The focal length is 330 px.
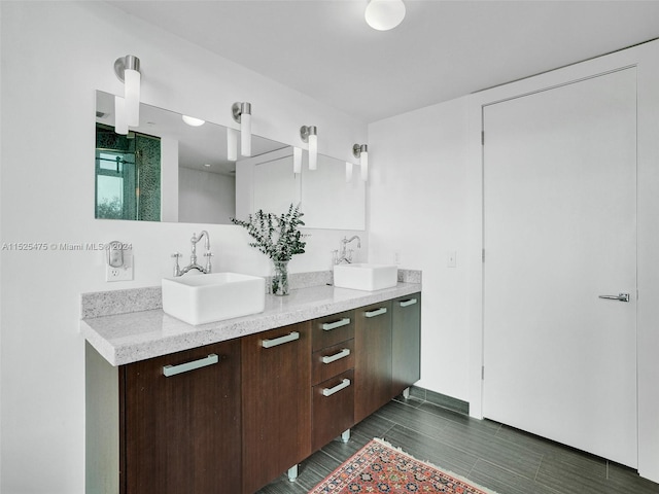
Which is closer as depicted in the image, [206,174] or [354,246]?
[206,174]

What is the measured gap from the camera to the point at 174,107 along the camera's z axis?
1.69 meters

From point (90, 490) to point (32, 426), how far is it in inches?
13.9

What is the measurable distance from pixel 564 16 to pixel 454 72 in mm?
604

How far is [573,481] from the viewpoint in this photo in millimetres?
1712

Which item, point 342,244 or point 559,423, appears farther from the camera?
point 342,244

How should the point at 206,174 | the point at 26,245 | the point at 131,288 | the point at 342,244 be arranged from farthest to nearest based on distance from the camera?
the point at 342,244
the point at 206,174
the point at 131,288
the point at 26,245

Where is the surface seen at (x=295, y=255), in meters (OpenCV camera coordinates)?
(-0.24, 0.06, 2.33)

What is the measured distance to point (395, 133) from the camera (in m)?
2.74

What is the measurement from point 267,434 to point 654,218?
219 cm

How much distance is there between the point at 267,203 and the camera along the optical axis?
2148 mm

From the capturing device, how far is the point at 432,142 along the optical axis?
8.29 ft

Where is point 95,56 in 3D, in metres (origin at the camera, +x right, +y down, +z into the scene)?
(-1.01, -0.82, 1.44)

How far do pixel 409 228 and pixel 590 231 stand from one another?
114cm

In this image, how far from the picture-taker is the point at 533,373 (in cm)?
211

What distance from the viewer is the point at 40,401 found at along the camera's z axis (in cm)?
132

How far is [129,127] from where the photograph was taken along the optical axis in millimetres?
1529

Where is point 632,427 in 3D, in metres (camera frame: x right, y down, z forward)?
(1.63, 0.97, 1.79)

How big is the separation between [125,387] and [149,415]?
5.5 inches

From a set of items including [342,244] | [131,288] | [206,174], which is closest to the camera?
[131,288]

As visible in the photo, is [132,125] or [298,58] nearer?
[132,125]

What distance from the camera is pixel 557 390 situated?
203cm

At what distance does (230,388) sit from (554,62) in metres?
2.43
